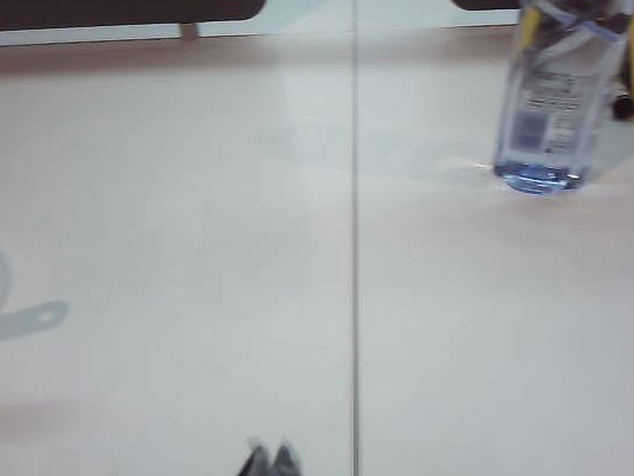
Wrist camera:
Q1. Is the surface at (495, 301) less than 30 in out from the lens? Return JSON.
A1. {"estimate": true}

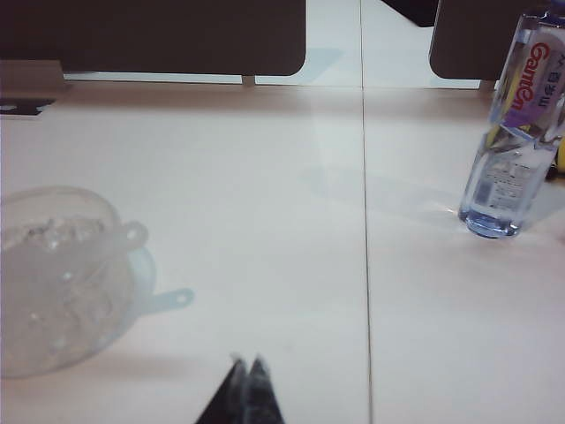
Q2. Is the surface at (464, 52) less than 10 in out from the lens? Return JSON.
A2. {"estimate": false}

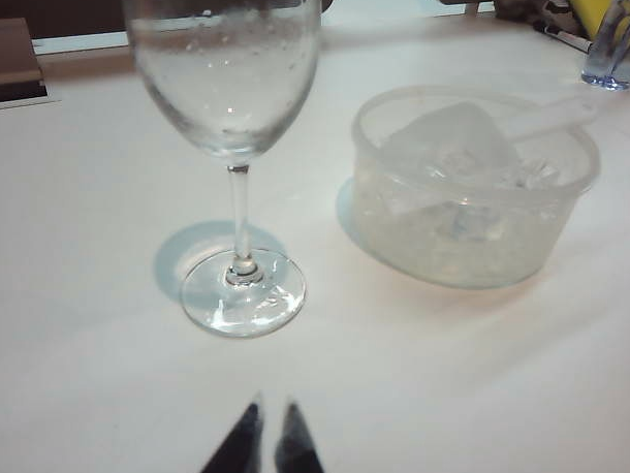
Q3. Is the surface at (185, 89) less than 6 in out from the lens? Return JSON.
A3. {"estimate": false}

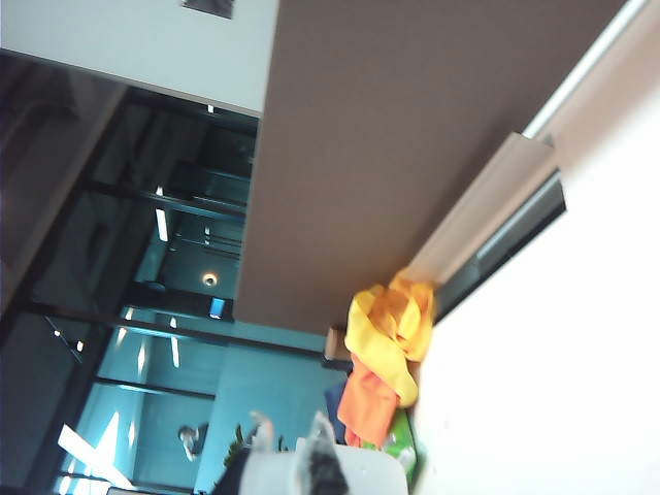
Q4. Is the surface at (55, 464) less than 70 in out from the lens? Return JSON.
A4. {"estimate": false}

